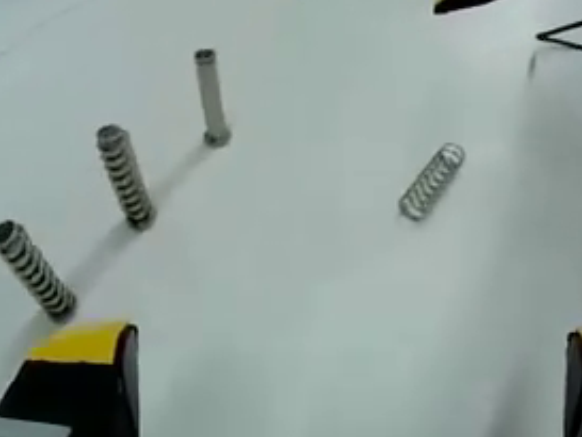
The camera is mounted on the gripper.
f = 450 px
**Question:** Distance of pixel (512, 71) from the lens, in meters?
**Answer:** 0.303 meters

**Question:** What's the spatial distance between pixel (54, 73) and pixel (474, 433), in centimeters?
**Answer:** 36.9 centimeters

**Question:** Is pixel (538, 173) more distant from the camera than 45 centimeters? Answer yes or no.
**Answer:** no

